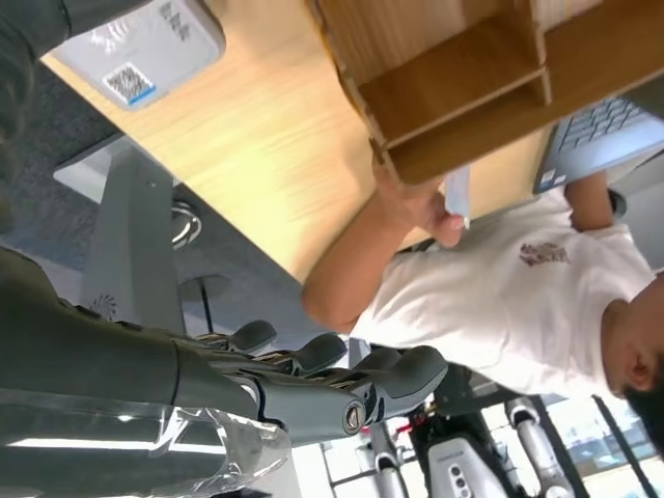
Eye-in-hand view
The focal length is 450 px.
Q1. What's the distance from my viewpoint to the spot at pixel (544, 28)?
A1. 286 mm

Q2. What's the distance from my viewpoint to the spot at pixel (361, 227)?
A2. 577 mm

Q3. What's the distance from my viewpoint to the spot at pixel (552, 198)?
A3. 754 mm

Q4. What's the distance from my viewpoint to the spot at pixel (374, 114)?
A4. 280 mm

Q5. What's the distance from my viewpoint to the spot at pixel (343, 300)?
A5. 670 mm

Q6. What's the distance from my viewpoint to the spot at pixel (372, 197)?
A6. 550 mm

